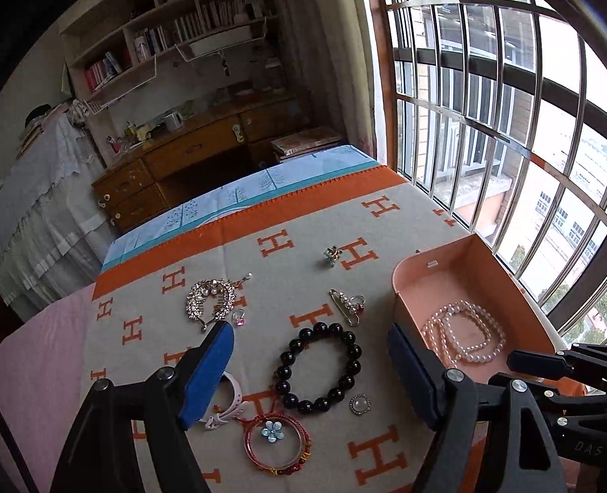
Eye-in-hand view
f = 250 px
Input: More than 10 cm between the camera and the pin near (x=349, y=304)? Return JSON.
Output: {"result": true}
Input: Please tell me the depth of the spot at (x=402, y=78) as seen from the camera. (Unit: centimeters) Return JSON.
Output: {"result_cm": 73.5}
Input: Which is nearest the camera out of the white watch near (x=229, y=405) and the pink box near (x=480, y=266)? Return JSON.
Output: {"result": "white watch"}
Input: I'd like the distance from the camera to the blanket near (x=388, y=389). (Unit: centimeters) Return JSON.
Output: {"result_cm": 18.8}
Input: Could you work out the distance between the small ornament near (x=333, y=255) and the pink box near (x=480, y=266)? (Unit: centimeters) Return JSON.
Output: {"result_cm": 18.5}
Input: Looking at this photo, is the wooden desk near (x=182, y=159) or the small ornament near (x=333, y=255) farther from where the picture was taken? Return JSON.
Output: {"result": "wooden desk"}
